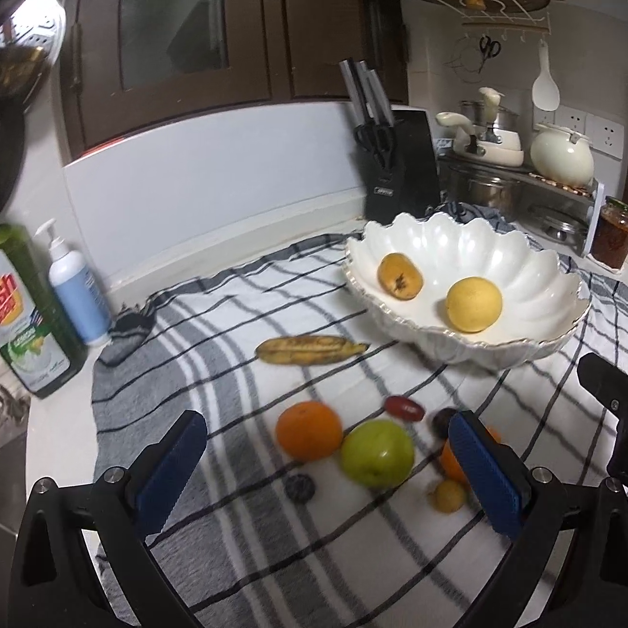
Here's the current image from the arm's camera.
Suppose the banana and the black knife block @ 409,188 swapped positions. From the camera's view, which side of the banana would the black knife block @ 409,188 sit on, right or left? left
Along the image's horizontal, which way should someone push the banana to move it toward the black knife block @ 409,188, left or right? right
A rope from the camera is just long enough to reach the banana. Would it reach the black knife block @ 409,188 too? no
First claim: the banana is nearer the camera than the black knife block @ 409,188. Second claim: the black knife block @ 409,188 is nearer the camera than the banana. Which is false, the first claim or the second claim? the second claim
